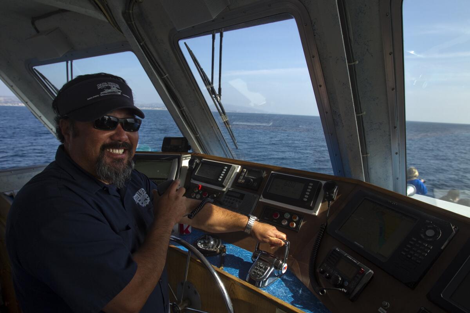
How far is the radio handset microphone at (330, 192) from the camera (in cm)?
149.3
